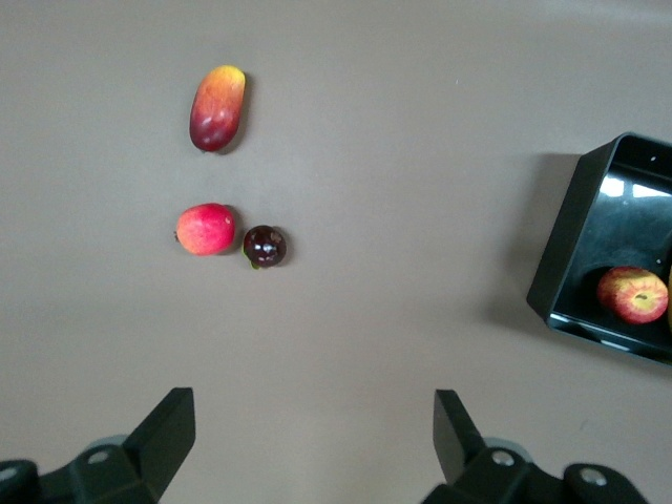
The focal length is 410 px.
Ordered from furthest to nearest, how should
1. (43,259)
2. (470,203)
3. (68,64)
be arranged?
1. (43,259)
2. (68,64)
3. (470,203)

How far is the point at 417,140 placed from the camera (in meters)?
0.572

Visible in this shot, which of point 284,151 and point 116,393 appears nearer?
point 284,151

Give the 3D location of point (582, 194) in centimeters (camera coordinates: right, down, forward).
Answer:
(30.4, -7.7, 50.6)

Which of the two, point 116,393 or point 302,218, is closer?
point 302,218

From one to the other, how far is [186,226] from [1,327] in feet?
1.349

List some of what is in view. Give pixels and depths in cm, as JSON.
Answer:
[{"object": "mango", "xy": [216, 107], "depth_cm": 54.6}]

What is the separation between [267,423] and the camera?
0.647 metres

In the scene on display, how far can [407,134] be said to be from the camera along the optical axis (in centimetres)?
57.3

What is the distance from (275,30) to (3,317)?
640 millimetres

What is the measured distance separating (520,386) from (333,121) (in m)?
0.474

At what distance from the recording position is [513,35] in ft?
1.782

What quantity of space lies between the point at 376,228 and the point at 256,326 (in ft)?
0.779

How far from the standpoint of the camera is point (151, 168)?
61.9 cm

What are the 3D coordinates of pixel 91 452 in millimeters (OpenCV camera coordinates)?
(-65, 51, 105)

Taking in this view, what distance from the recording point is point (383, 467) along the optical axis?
24.98 inches

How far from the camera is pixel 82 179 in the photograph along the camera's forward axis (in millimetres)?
632

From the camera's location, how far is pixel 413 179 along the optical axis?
1.899 ft
